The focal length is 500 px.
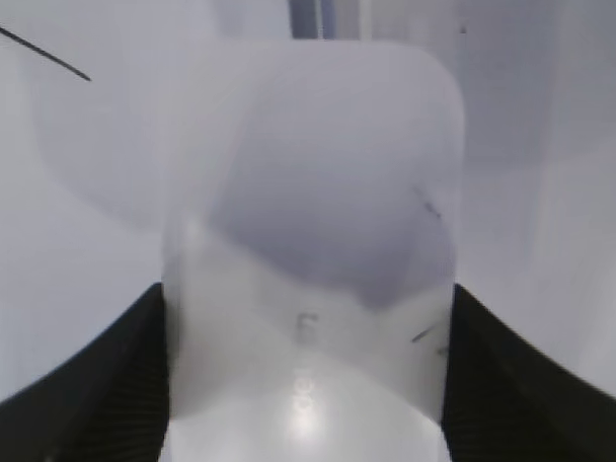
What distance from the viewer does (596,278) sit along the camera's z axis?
254 mm

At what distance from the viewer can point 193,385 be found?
0.363ft

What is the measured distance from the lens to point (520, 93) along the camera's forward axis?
217 millimetres

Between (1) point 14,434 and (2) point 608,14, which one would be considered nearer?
(1) point 14,434

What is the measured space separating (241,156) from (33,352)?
0.18 metres

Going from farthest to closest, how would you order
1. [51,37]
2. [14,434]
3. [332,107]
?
[51,37]
[332,107]
[14,434]

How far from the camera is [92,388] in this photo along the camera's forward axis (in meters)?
0.08

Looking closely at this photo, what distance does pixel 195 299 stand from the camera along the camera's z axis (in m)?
0.10

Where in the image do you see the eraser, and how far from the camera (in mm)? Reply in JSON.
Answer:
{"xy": [312, 270], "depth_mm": 104}

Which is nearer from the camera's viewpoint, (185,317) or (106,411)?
(106,411)

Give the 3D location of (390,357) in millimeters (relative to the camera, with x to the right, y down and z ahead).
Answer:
(18, 28, 110)

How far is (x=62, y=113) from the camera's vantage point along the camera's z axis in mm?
191

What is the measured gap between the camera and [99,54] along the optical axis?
18.6cm

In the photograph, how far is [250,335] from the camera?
10.7 cm

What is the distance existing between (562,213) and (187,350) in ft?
0.66

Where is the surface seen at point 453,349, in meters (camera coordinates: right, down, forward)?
(0.029, 0.023, 0.100)

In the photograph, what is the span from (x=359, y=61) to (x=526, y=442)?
7.3 cm

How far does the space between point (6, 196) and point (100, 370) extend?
0.15 m
